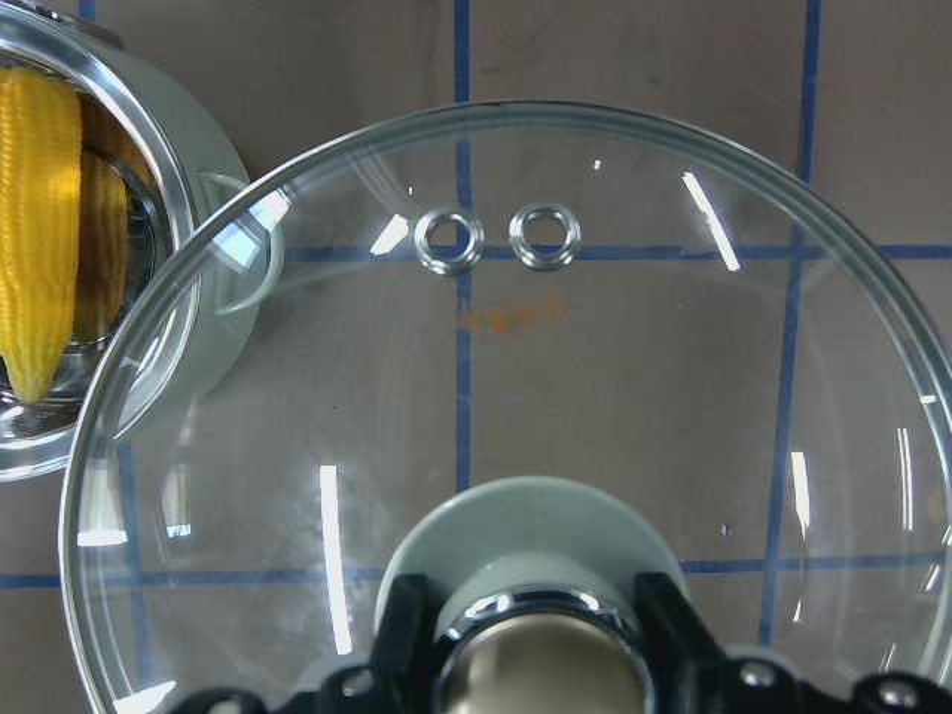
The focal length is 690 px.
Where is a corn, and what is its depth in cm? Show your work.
Pixel: (40, 125)
Endpoints: (40, 73), (40, 397)
Apparent size = 397 - 73 = 324 px
True size: about 18.1 cm
Distance = focal length * true size / apparent size = 690 * 18.1 / 324 = 38.5 cm
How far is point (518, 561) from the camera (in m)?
0.14
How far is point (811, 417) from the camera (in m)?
0.48
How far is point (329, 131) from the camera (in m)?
0.46
